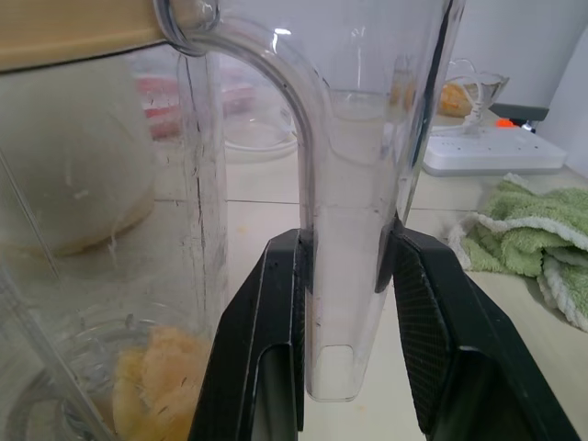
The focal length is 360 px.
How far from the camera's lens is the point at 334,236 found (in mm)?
81

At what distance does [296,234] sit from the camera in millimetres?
89

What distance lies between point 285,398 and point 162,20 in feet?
0.229

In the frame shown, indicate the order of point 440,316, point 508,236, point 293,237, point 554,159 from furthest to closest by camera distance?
1. point 554,159
2. point 508,236
3. point 293,237
4. point 440,316

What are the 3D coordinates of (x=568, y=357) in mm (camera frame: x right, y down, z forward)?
(168, 83, 217)

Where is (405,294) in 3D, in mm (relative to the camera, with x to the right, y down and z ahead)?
(25, 16, 79)

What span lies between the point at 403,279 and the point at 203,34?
6.4 cm

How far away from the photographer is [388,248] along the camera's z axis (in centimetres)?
8.3

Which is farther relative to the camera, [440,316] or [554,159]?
[554,159]

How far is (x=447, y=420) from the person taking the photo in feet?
0.205

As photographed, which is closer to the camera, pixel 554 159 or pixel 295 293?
pixel 295 293

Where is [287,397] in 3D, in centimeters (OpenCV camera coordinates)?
(-0.1, 3.1, 6.3)

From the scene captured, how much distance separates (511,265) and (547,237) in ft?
0.100

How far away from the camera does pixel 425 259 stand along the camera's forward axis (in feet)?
0.240

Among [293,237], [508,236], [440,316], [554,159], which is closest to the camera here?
[440,316]

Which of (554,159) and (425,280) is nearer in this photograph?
(425,280)

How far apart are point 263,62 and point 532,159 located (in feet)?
1.457

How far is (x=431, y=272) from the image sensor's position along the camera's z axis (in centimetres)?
6.9

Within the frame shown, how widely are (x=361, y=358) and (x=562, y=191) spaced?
0.260m

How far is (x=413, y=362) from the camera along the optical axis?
0.072m

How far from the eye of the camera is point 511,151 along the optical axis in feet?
1.372

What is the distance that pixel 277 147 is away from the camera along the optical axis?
410 millimetres

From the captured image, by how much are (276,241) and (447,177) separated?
351mm
